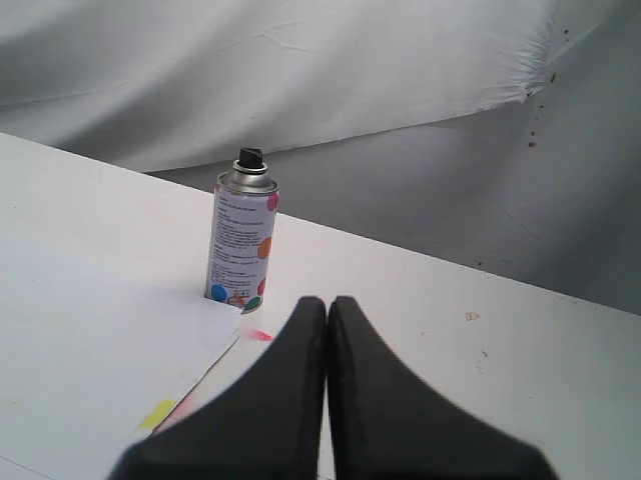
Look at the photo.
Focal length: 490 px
Tell me the distance from the viewpoint to the spot at pixel [454, 78]. Report lengths in millimeters.
Answer:
897
Does the photo show a can? (Y/N)
Answer:
Y
